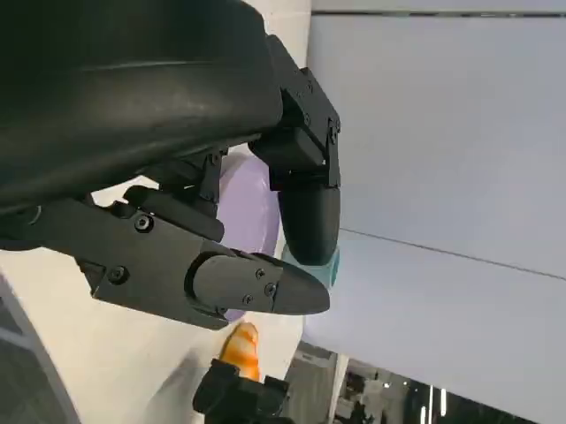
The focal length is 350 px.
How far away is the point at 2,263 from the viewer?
17.9cm

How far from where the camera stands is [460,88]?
483mm

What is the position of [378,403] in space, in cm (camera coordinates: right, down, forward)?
(81.9, 173.2, 313.5)

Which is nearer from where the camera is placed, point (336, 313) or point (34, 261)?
point (34, 261)

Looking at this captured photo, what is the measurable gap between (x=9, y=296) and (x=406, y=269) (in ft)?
2.06

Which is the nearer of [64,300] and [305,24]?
[64,300]

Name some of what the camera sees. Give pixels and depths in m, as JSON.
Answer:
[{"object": "plate", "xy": [251, 207], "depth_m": 0.456}]

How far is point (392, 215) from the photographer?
2.102 feet

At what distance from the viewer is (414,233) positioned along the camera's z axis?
63.6cm

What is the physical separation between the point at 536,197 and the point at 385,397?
124.01 inches

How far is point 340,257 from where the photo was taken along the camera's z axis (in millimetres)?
754

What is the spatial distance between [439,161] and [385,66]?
0.17 m

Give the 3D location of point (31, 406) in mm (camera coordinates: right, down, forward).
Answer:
(-765, 581, 1029)

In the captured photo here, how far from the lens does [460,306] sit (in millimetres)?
658

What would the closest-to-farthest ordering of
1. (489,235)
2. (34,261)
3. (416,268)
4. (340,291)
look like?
(34,261) < (489,235) < (416,268) < (340,291)

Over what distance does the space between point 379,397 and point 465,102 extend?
325.9cm

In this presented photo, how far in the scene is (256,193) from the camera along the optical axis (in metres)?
0.46

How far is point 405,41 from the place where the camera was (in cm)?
48.4
